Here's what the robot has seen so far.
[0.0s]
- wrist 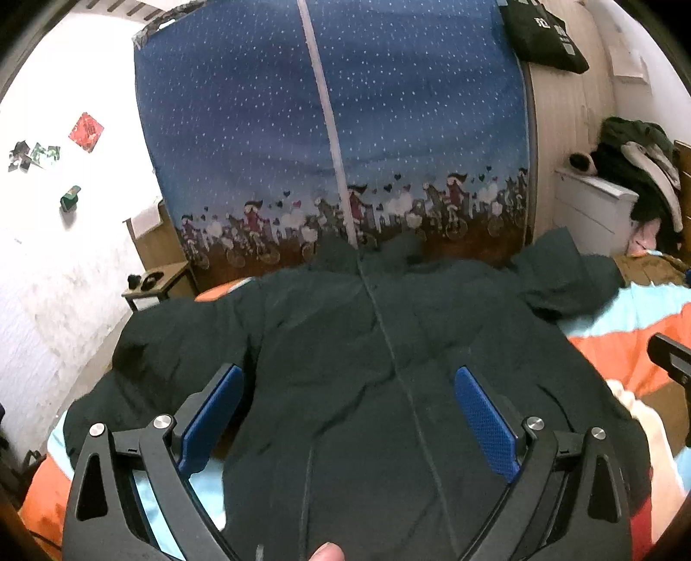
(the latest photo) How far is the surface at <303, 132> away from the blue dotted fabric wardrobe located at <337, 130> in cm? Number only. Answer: 11.3
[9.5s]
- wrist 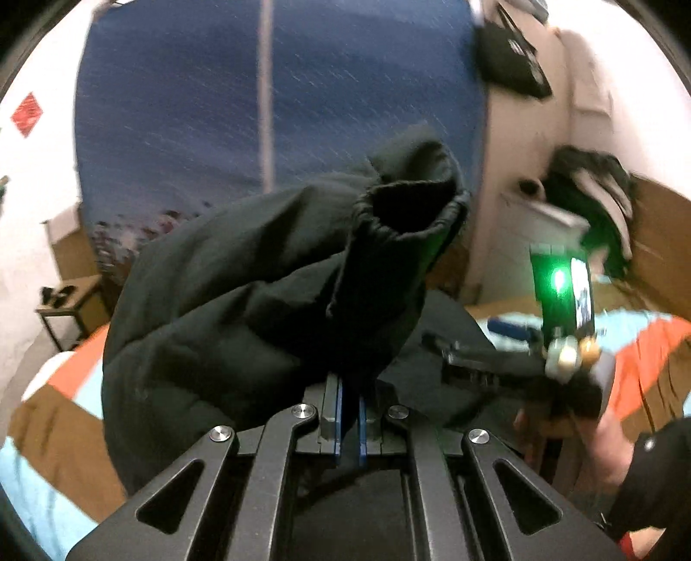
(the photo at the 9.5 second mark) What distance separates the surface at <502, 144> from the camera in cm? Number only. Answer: 88.0
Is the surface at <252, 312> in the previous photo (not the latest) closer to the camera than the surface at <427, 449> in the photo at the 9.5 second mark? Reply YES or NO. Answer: NO
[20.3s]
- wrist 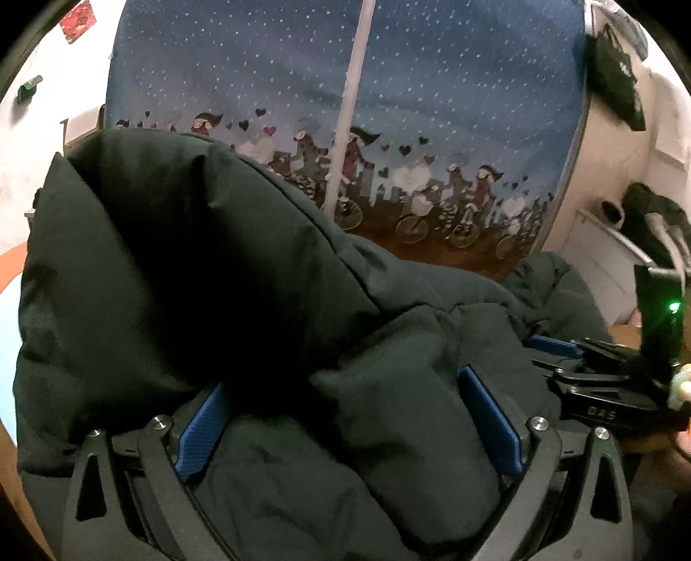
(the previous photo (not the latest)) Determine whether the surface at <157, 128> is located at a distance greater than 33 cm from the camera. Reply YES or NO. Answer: YES
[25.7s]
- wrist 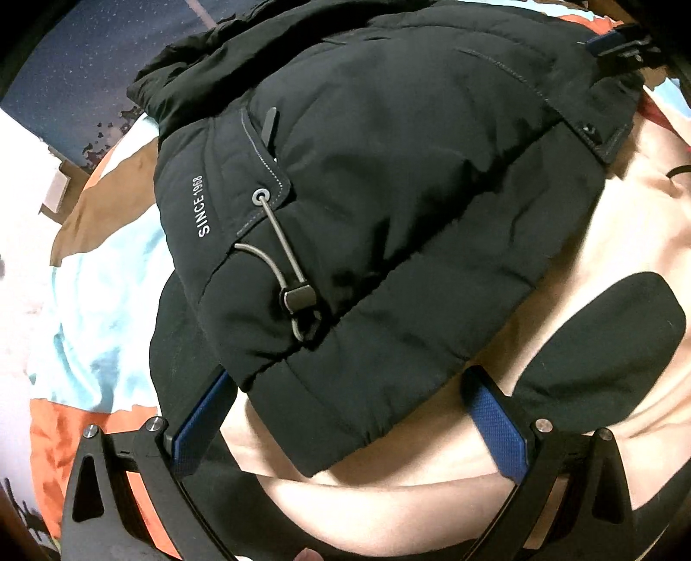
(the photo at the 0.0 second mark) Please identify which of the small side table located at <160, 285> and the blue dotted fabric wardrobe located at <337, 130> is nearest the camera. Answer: blue dotted fabric wardrobe
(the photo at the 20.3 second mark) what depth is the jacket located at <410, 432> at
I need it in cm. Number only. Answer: 7.4
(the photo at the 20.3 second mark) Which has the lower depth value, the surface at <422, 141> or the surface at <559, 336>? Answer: surface at <559, 336>
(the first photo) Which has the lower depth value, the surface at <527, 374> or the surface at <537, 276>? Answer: surface at <527, 374>
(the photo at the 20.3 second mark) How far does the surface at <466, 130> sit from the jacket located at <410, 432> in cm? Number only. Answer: 69.3
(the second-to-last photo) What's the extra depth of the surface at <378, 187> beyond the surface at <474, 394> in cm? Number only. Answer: 51.7
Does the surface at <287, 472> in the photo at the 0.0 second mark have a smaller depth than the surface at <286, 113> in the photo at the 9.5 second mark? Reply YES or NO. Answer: YES
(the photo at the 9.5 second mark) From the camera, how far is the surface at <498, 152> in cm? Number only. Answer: 89.8
